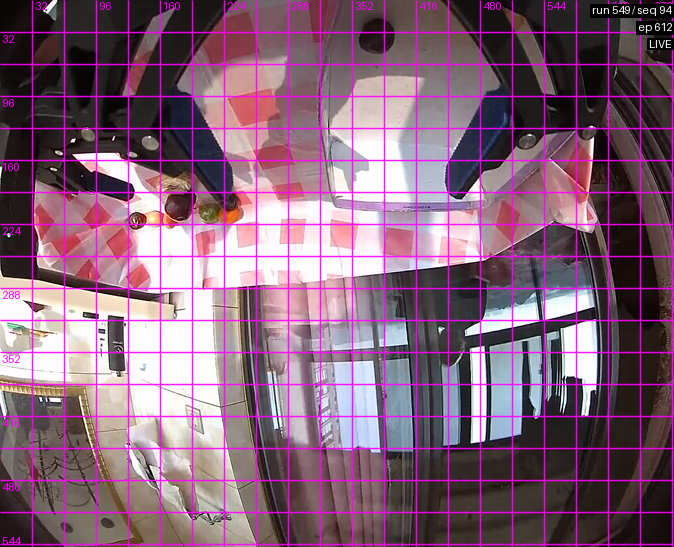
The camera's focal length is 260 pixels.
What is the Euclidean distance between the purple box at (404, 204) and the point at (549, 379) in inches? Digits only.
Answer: 26.2
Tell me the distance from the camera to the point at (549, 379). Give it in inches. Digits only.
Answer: 20.0
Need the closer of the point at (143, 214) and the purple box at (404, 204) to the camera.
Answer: purple box at (404, 204)
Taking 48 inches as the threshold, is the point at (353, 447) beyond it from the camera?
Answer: no
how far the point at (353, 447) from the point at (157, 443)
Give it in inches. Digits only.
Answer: 33.1
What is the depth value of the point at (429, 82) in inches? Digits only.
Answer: 10.0
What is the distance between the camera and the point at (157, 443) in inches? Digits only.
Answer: 28.1
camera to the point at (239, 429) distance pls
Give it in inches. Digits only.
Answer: 25.6
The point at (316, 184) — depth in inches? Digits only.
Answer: 19.1
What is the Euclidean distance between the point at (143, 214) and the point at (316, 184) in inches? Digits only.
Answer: 16.5
